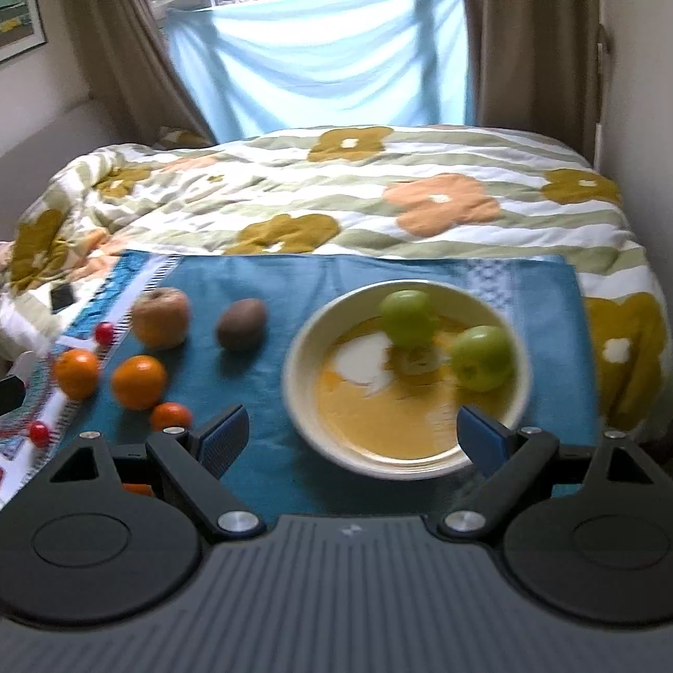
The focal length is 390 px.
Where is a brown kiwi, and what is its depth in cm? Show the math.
Position in the image: (242, 332)
Edges: (241, 299), (241, 354)
Size in pixels = 354 - 299 = 55 px
True size ≈ 5.6 cm
Depth = focal length × true size / size in pixels = 390 × 5.6 / 55 = 39.7 cm
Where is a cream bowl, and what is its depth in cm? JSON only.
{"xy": [518, 414], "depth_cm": 25.4}
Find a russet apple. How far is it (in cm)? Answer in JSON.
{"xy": [161, 324], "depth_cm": 36.2}
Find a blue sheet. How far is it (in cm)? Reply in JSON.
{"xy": [319, 68], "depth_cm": 134.8}
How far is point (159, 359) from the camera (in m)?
0.388
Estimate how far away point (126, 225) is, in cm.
105.9
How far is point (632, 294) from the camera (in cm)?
54.2
